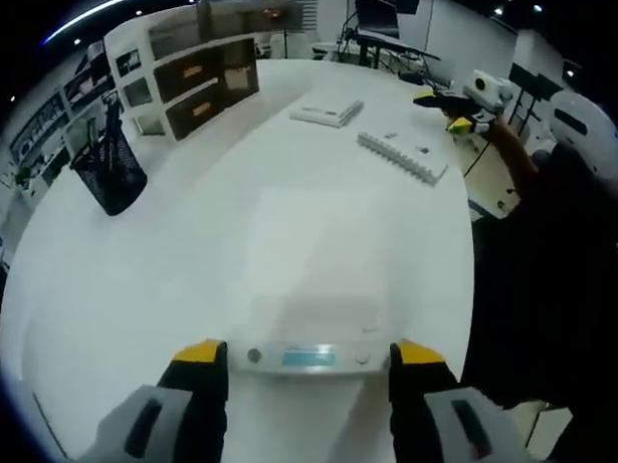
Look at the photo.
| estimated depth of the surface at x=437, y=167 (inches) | 9 |
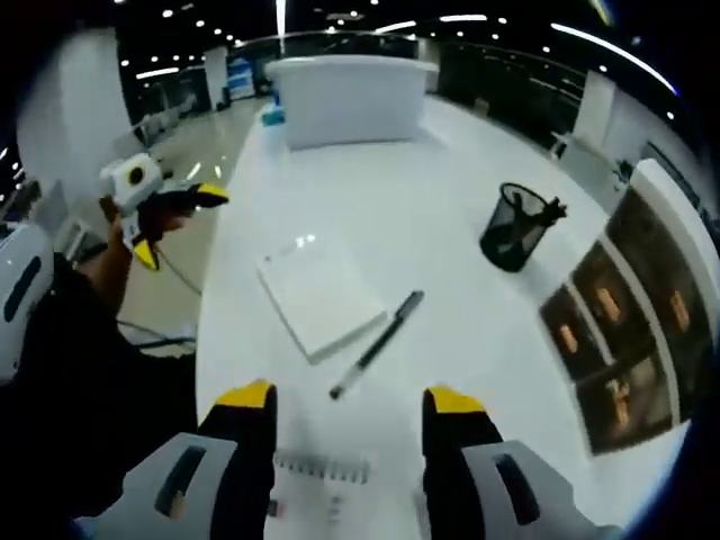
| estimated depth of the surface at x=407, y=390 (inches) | 8 |
